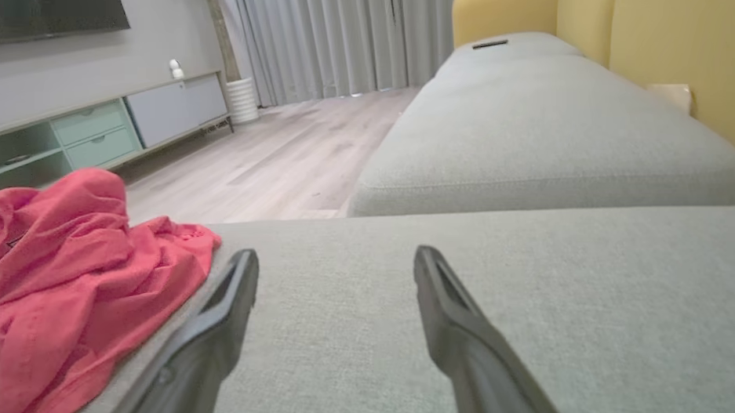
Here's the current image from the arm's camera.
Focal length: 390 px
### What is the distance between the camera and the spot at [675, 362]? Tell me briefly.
Approximately 197 mm.

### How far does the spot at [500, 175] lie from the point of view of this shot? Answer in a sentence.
That's 569 mm.

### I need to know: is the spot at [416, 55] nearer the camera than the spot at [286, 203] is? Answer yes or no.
no

